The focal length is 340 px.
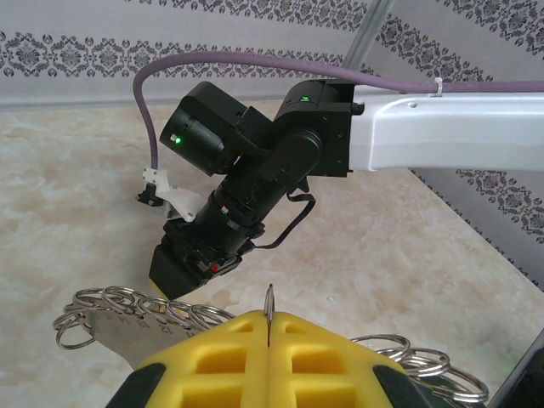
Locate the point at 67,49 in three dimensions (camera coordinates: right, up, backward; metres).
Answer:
(-0.328, 0.259, -0.546)

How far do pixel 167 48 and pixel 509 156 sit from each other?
60.7 centimetres

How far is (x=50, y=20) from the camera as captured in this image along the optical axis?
1.664 ft

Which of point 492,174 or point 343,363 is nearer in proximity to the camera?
point 343,363

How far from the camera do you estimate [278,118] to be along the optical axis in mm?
257

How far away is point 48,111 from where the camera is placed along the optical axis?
551 mm

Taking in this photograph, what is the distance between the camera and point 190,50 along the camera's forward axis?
0.668 meters

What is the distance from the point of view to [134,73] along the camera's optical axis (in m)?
0.636

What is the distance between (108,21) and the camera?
55.1cm

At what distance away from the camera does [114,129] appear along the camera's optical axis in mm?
574

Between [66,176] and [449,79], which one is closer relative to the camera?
[66,176]

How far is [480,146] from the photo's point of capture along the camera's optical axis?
230mm

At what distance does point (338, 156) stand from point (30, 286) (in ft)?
1.155

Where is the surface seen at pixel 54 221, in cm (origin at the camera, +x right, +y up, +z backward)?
(-26.9, -1.9, -42.1)

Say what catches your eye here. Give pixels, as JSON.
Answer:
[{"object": "thin keyring", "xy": [269, 299]}]

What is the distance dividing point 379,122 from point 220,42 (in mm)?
565

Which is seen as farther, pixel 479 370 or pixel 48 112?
pixel 48 112

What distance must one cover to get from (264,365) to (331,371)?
0.055 feet
